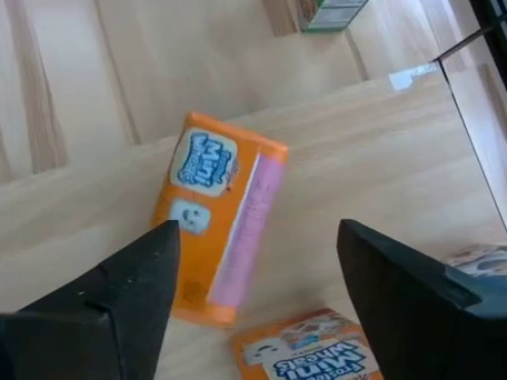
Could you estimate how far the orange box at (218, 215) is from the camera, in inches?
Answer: 5.0 inches
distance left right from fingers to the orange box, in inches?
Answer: left by 0.6 inches
